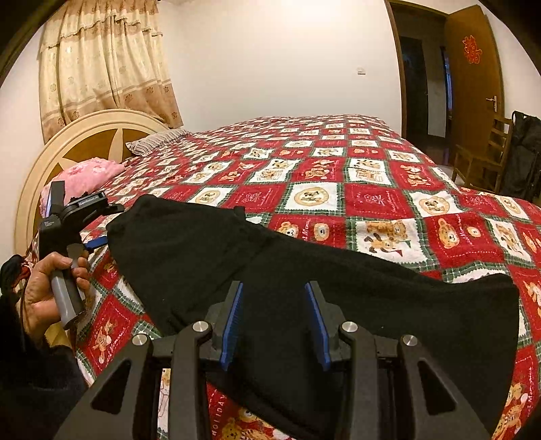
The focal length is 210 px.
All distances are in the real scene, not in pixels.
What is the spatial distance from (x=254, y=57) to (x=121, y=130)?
1.520m

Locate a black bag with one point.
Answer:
(523, 152)

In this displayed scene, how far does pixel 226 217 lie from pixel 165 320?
5.54 inches

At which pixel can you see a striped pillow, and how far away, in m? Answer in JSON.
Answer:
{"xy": [158, 140], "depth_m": 1.409}

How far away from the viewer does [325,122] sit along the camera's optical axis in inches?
33.00

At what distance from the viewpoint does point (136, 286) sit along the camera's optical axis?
0.193 meters

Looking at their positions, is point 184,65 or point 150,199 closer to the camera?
point 150,199

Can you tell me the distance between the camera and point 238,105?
198.5 cm

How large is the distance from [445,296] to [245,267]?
17.4cm

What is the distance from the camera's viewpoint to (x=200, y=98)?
1962mm

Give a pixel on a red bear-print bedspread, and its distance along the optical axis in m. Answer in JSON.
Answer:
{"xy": [338, 169], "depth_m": 0.372}

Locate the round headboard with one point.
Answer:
[68, 142]

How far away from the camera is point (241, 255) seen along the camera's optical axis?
0.651 feet

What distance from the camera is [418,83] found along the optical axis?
2.206 metres

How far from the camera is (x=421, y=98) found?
235.0 cm

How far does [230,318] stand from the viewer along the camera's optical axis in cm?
8.2

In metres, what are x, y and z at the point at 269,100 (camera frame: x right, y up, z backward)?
(-0.036, 1.426, -1.911)

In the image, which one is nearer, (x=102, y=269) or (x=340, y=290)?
(x=340, y=290)

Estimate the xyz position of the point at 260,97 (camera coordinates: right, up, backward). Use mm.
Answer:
(-135, 1463, -1905)

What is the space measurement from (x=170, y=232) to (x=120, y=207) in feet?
0.416

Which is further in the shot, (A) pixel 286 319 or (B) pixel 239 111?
(B) pixel 239 111

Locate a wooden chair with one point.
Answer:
(483, 162)
